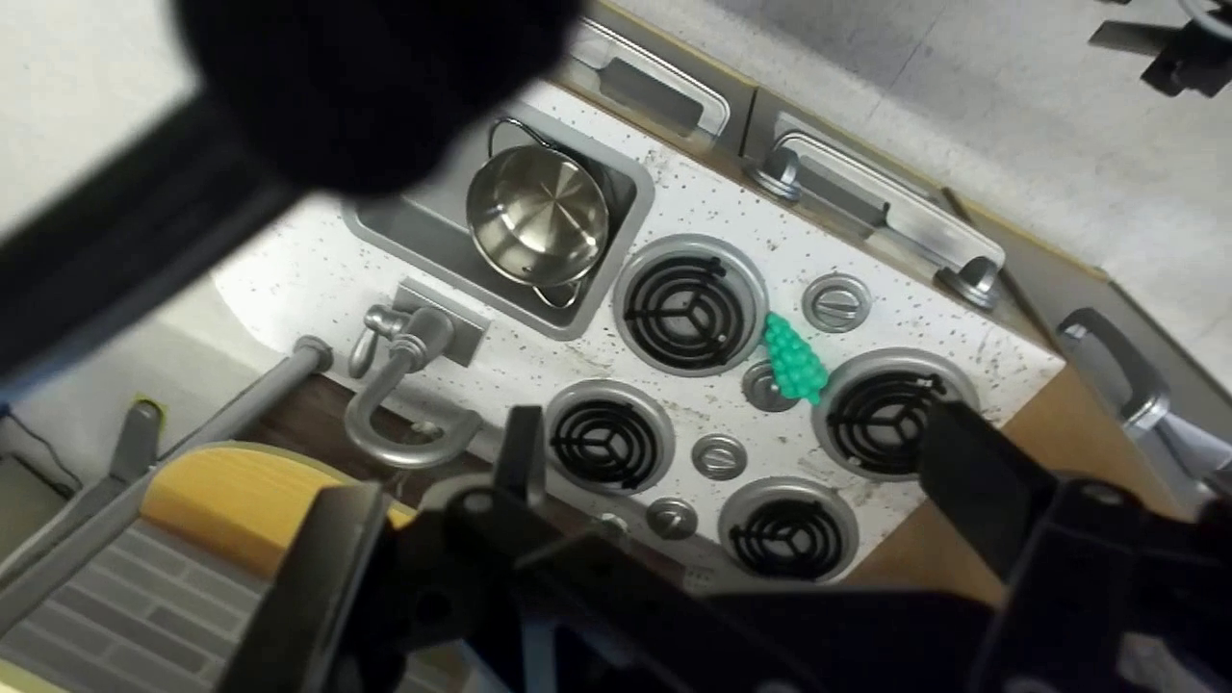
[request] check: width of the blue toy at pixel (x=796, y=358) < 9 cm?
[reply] Yes.
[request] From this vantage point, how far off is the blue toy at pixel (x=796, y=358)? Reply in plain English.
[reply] I'd estimate 58.5 cm.
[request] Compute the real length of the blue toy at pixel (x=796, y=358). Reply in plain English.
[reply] 8.1 cm.
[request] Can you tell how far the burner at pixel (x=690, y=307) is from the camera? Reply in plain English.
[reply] The camera is 61.1 cm from the burner at pixel (x=690, y=307).
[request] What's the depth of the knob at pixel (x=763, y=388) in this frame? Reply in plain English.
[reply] I'd estimate 63.1 cm.
